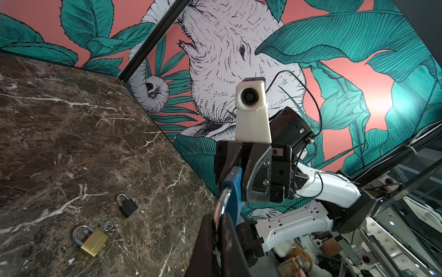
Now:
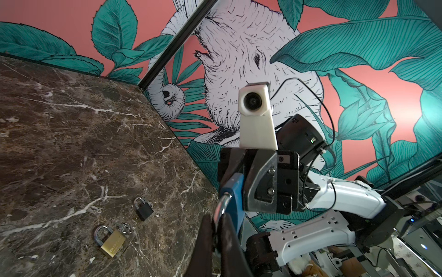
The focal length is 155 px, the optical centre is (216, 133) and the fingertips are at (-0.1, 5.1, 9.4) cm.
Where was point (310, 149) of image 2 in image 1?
[299, 139]
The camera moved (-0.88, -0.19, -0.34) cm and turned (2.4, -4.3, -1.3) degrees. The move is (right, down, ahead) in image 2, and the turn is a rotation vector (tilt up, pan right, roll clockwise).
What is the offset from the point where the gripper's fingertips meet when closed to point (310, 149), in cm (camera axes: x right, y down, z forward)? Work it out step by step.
In image 1: (299, 139)
Lens distortion: small
Without the rotation = (299, 139) rotated by (-2.4, 4.3, 1.3) degrees = (315, 148)
Shift in x = 315 - 310 = 5 px, too small to triangulate
Depth ~ 24.0 cm
Right of the camera ~ 14.6 cm
Down from the camera ~ 2.3 cm
From the fingertips = (right, down, depth) - fingertips = (14.6, 2.3, 24.0) - (-0.1, 5.1, 9.4) = (14.7, -2.8, 14.6) cm
If I closed now, would that point be between the fingertips? no
